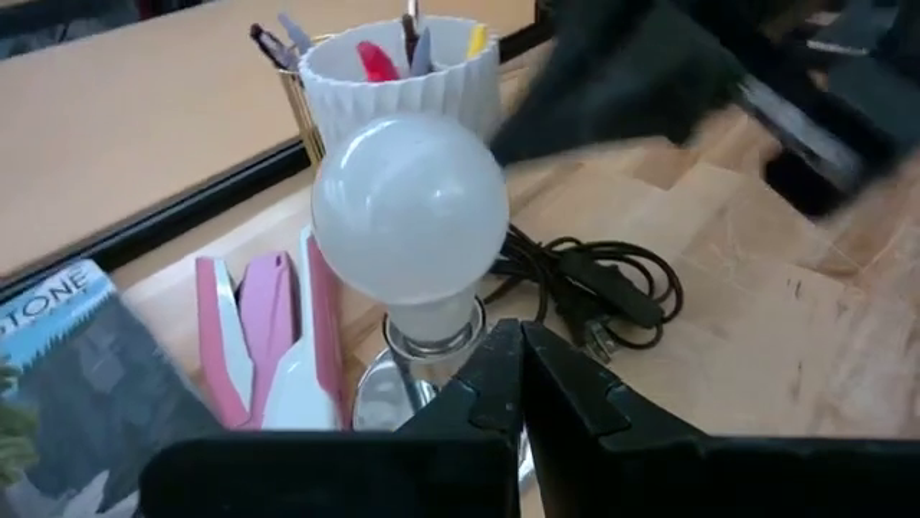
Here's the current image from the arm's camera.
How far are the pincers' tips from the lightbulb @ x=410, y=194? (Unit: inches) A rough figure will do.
2 in

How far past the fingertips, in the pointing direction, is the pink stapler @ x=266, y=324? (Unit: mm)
124 mm

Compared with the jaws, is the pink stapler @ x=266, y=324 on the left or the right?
Left

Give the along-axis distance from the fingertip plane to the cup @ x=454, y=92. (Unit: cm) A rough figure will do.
16 cm

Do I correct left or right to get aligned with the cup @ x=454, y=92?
Left

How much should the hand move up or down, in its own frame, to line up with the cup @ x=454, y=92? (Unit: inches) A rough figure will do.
Up: 2 in

